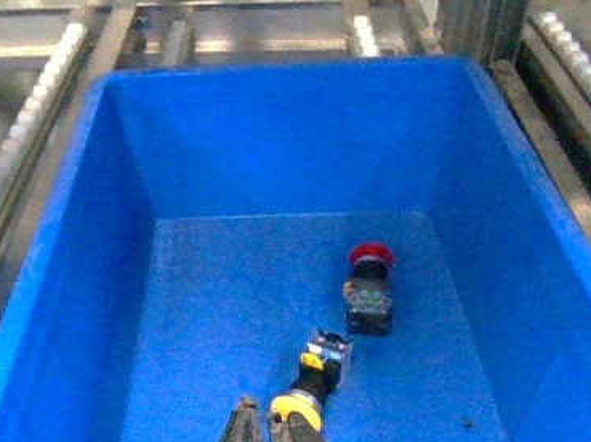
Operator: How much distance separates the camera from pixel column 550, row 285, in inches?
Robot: In camera coordinates, pixel column 550, row 285 has a depth of 15.9 inches.
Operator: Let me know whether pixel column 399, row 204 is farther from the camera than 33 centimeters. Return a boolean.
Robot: True
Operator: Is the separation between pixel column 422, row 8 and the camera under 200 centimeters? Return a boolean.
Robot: True
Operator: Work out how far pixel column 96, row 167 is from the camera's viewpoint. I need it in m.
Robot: The range from the camera to pixel column 96, row 167 is 0.498 meters.
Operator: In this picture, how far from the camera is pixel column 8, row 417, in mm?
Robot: Pixel column 8, row 417 sits 293 millimeters from the camera.
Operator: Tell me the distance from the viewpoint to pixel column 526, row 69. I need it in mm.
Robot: The distance between the lens and pixel column 526, row 69 is 978 millimeters.
